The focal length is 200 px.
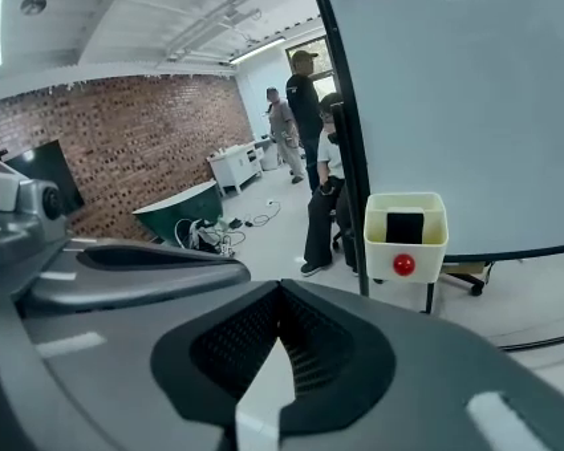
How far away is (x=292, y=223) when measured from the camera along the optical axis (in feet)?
7.159

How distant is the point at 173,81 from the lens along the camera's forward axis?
2.365 metres

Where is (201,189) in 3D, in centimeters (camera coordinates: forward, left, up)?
(255.4, 109.5, 46.6)

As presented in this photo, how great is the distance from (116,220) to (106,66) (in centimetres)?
201.6

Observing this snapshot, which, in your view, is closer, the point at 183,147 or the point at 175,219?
the point at 175,219

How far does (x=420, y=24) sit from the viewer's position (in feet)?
0.478

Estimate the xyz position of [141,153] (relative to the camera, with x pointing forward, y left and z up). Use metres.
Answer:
(2.234, 1.907, 0.898)

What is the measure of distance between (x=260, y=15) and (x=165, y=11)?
1.222m

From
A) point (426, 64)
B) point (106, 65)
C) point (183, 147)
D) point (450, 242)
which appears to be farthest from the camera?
point (183, 147)

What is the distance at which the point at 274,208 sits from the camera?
258.4cm

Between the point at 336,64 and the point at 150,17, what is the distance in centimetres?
258.7

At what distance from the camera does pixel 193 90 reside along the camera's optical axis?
2685mm

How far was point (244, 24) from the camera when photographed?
1.839 metres

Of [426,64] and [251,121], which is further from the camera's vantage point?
[251,121]

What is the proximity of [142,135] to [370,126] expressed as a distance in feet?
9.814

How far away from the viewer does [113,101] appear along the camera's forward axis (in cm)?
176.1

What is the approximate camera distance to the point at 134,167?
2199 millimetres

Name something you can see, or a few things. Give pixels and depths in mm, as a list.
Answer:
- box (380,257): 277 mm
